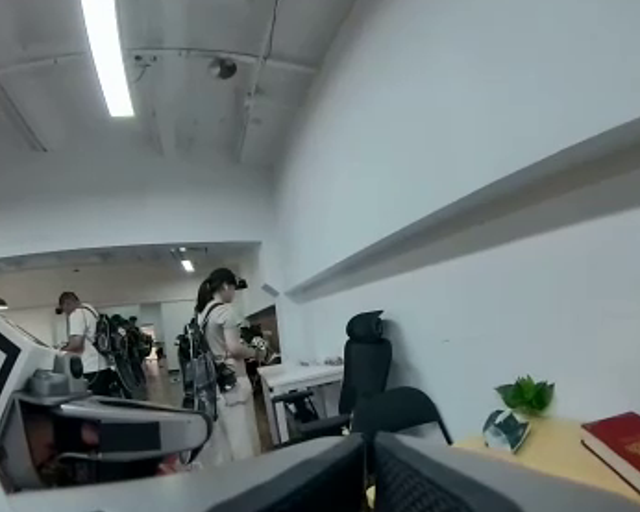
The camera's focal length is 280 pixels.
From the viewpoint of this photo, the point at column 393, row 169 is 122cm away.
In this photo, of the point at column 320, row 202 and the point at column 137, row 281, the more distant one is the point at column 137, row 281.
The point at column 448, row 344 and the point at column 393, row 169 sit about 82cm from each other.
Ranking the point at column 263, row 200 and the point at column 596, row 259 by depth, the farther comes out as the point at column 263, row 200.
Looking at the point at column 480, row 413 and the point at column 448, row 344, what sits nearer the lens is the point at column 480, row 413.
